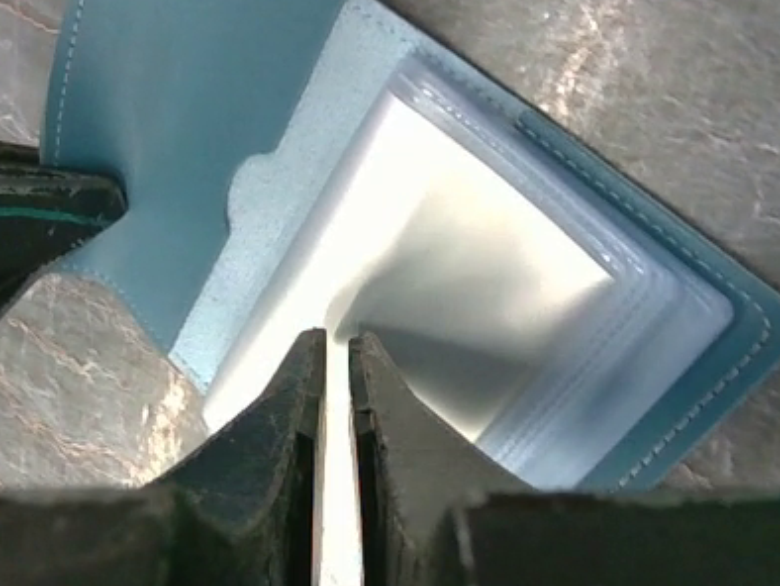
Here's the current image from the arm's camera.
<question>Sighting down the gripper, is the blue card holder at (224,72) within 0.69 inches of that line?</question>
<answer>no</answer>
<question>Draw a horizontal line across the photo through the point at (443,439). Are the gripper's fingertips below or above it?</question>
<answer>In the photo, the gripper's fingertips are above the point at (443,439).</answer>
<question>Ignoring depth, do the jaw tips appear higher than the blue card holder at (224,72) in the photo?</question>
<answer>No.</answer>
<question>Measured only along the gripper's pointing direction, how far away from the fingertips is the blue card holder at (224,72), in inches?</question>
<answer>The blue card holder at (224,72) is 2.2 inches ahead.</answer>
